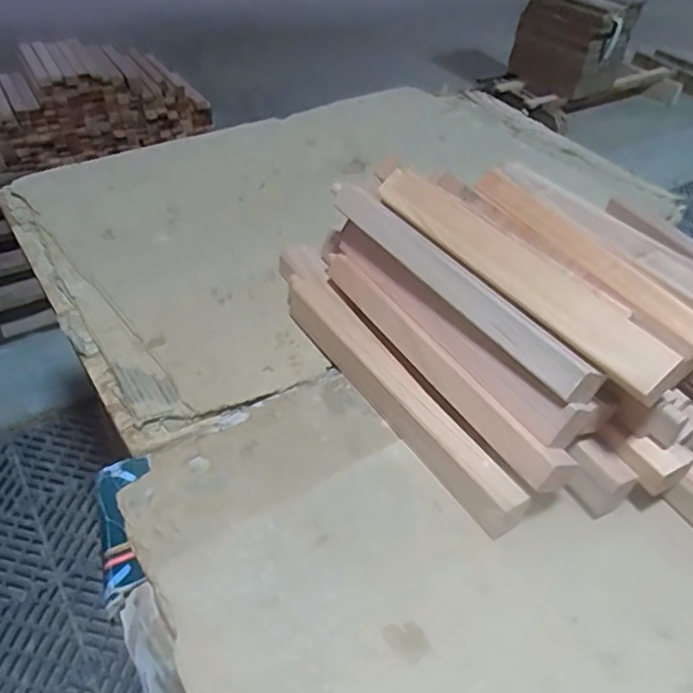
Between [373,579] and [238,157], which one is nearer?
[373,579]

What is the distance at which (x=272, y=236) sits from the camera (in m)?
0.831

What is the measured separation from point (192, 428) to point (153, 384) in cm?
6.3

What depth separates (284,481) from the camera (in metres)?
0.539

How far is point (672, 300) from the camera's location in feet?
1.859

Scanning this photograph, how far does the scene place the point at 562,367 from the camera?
48.5cm

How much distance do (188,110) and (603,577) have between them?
2.238 m

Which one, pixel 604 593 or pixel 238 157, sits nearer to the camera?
pixel 604 593

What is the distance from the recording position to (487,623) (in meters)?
0.459

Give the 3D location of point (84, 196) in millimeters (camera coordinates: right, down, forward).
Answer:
(-368, -210, 877)

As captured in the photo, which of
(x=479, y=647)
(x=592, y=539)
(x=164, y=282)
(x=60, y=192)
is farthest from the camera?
(x=60, y=192)

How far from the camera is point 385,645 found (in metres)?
0.444

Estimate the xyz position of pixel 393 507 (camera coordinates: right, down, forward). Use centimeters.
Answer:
(4.0, 13.7, 53.0)

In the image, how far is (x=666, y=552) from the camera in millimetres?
516

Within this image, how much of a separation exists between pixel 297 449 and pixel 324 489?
4.8 cm

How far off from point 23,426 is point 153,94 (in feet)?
4.155

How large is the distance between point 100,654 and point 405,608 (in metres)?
0.952

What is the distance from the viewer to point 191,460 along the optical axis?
549 mm

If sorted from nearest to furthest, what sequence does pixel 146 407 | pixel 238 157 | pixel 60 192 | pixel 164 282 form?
pixel 146 407, pixel 164 282, pixel 60 192, pixel 238 157

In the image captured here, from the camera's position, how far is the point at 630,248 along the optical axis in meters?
0.631

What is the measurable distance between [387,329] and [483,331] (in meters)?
0.110

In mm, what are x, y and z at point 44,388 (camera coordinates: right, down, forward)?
(-775, 108, 1605)

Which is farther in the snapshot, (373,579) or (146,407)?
(146,407)
